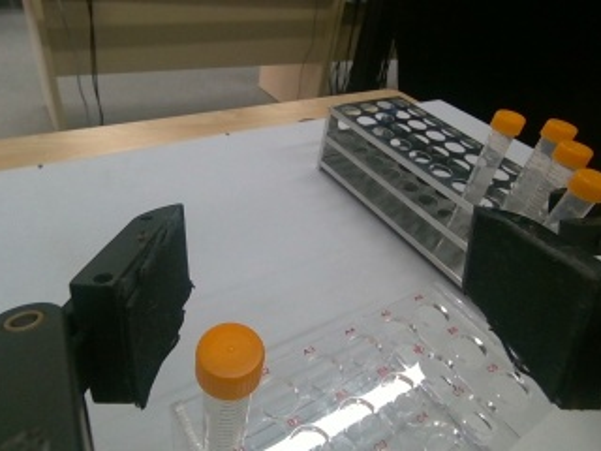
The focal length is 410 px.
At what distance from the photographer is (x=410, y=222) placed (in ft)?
1.191

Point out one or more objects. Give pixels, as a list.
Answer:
- clear plastic tray (376, 374)

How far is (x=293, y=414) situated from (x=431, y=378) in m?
0.067

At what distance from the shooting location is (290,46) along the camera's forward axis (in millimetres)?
1732

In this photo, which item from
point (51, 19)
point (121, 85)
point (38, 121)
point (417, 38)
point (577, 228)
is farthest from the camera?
point (121, 85)

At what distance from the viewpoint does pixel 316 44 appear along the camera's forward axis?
1778 mm

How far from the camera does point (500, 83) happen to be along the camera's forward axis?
1227 mm

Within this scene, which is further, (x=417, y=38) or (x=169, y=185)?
(x=417, y=38)

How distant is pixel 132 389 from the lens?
0.070 m

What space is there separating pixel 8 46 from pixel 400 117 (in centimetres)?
297.7

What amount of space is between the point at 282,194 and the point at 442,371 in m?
0.250

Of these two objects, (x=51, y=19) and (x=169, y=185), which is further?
(x=51, y=19)

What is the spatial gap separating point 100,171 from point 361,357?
316 mm

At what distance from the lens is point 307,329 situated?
0.282 meters

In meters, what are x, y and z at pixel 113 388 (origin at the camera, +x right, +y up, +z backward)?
(-0.033, -0.028, -0.070)

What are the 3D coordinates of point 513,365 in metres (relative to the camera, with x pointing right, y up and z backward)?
(0.101, -0.066, -0.196)

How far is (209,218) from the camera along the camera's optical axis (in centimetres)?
35.7

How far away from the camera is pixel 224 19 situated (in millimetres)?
1547
